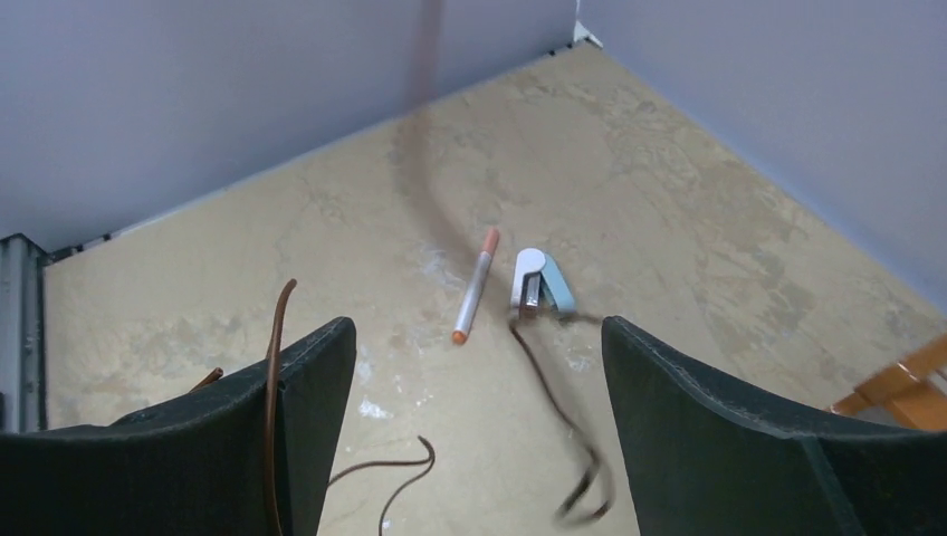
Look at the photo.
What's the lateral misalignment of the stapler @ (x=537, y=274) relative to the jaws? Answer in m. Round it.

right by 0.05

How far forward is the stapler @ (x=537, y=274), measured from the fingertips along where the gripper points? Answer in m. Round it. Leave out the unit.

0.19

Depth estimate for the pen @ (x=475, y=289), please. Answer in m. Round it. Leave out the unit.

0.44

